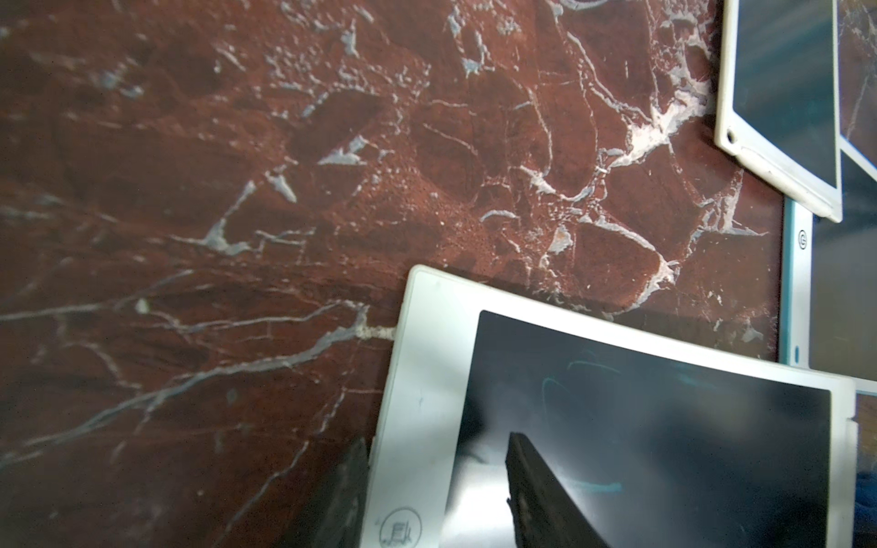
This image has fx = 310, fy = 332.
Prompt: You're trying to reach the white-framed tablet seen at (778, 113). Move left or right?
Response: Right.

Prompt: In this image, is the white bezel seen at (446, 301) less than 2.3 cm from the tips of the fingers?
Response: No.

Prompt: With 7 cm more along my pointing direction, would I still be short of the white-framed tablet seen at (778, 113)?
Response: Yes.

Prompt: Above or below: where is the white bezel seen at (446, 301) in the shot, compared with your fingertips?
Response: Above.

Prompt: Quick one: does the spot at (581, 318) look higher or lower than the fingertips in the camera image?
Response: Higher.

